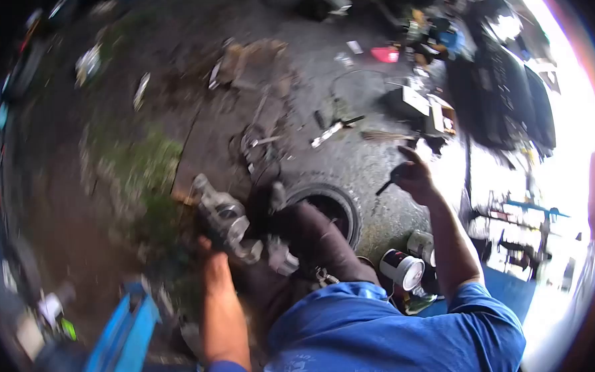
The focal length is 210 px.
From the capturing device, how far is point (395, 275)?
1636 mm

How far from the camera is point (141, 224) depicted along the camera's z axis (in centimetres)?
112.8

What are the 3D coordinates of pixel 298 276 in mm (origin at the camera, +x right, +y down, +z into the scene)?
(6, 264, 562)

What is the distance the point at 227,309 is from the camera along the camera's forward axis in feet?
1.093

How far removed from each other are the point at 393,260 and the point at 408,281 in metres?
0.269

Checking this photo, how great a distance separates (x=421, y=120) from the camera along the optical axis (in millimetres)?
1715

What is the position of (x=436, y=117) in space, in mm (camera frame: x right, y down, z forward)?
(1460, -720, 1693)

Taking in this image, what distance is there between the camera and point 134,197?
108.9 centimetres

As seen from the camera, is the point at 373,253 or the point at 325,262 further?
the point at 373,253

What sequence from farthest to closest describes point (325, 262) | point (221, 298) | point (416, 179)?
1. point (325, 262)
2. point (416, 179)
3. point (221, 298)

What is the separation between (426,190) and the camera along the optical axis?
36.8 cm

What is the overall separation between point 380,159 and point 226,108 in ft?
4.314

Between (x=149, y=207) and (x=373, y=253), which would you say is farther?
(x=373, y=253)

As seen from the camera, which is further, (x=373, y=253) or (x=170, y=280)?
(x=373, y=253)

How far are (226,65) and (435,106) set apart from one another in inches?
77.94

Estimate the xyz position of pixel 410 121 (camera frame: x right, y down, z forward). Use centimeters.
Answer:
(109.6, -62.9, 170.0)

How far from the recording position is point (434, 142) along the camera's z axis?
6.352 feet

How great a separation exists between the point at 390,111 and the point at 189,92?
5.406 ft

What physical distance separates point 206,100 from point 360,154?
124.3 centimetres

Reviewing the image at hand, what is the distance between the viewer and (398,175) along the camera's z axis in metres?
0.408

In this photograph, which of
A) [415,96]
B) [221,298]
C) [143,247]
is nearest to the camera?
[221,298]

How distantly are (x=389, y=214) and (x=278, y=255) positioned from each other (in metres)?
1.287

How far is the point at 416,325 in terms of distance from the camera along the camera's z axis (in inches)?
7.49
